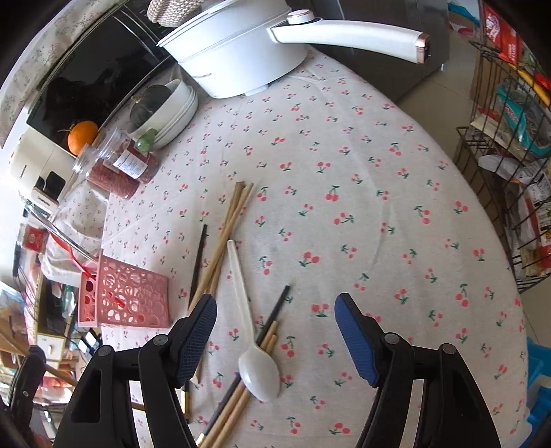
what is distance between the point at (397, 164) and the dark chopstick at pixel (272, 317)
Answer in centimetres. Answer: Roughly 18.6 centimeters
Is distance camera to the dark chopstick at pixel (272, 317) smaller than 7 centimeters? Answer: No
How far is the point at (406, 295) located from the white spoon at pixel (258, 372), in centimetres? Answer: Roughly 13.5 centimeters
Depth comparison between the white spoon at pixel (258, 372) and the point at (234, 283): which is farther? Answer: The point at (234, 283)
